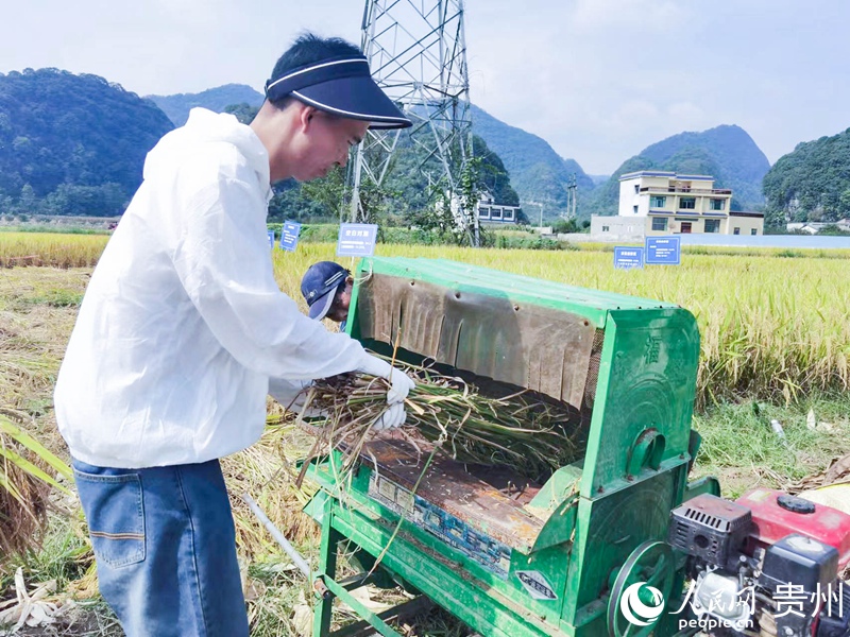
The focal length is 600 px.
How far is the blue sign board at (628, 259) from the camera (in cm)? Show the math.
Opposite edges: (613, 257), (643, 257)
Actual span ~ 32.7 cm
Span in the image = 643 - 613 = 30 px
Depth = focal length * actual span / span in the image = 600 * 32.7 / 30 = 654.0 cm
